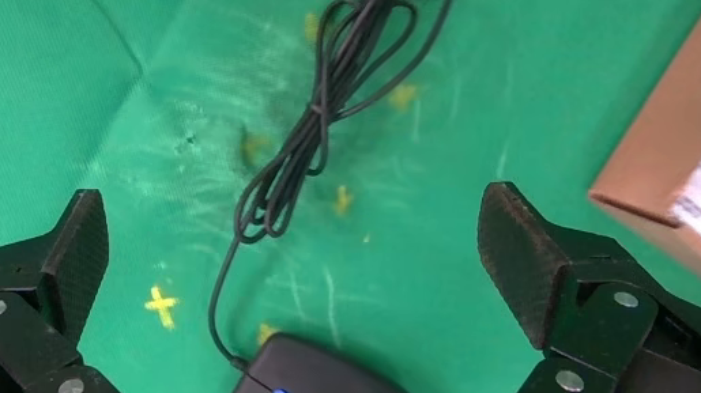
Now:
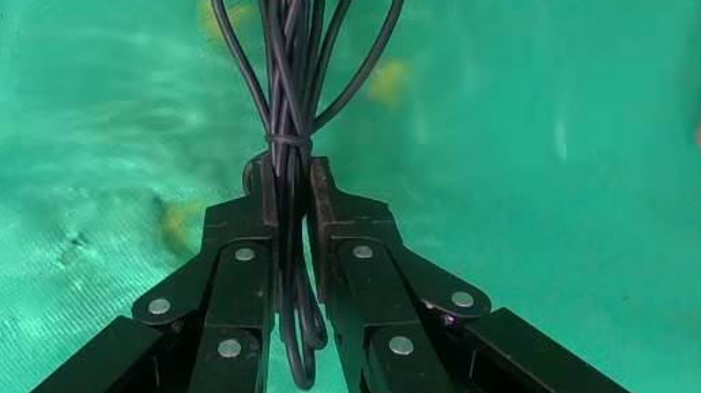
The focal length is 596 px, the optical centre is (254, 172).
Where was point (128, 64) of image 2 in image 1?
[253, 40]
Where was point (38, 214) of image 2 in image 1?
[172, 116]
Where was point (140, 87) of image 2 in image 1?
[256, 56]
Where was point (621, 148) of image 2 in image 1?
hidden
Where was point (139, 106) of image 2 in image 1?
[251, 68]
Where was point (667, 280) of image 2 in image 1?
hidden
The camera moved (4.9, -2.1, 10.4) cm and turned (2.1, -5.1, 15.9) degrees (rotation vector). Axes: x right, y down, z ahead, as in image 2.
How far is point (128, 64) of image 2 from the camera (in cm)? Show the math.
In image 1: (253, 40)
Lens distortion: small
Without the rotation = (253, 40) rotated by (-2.1, 5.1, -15.9) degrees = (272, 60)
Shift in x = 272 − 128 = 144 px
Pixels from centre = 272 − 254 = 18 px
Depth = (focal length × move right − pixels from centre × move ahead) ÷ shift = (596 × 4.9 − 18 × 10.4) ÷ 144 = (2920.4 − 187.2) ÷ 144 = 2733.2 ÷ 144 = 19.0 cm
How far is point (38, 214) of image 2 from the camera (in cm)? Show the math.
In image 1: (172, 116)
Lens distortion: small
Without the rotation = (172, 116) rotated by (-2.1, 5.1, -15.9) degrees = (216, 155)
Shift in x = 216 − 38 = 178 px
Pixels from centre = 216 − 254 = -38 px
Depth = (focal length × move right − pixels from centre × move ahead) ÷ shift = (596 × 4.9 − (-38) × 10.4) ÷ 178 = (2920.4 − (-395.2)) ÷ 178 = 3315.6 ÷ 178 = 18.6 cm
